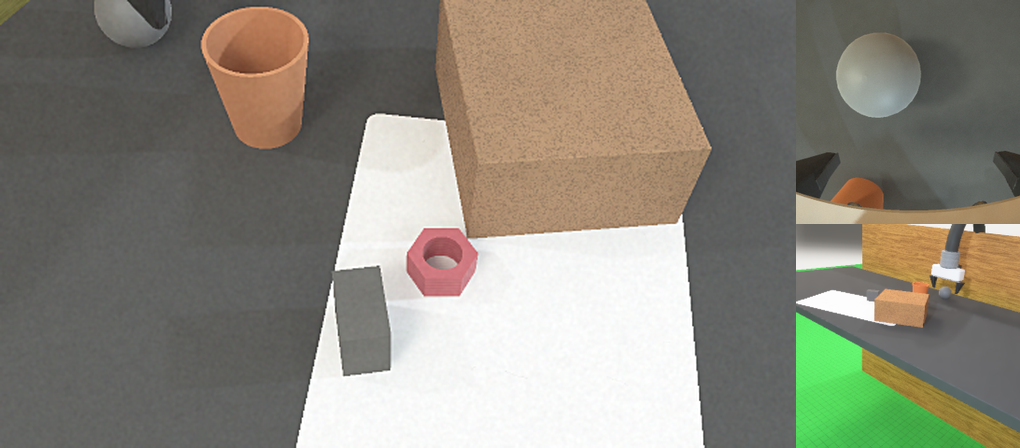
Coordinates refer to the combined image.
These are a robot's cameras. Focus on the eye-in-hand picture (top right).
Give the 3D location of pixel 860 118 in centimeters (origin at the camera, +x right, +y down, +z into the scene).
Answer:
(-4.5, 0.7, 14.4)

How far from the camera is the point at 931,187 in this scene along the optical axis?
16.2 cm

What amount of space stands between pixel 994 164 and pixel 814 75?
0.687 ft

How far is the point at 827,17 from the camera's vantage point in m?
0.119

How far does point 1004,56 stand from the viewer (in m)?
0.118

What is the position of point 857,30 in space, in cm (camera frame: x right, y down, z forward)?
(-4.5, -7.1, 12.1)

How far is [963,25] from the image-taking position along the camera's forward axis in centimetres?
11.4

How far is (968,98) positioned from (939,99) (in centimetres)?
2.6

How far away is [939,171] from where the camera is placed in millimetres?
155

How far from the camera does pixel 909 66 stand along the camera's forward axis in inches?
3.29

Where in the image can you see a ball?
[878, 75]

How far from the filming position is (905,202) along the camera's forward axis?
17.2cm

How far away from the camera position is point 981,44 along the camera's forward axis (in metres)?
0.117
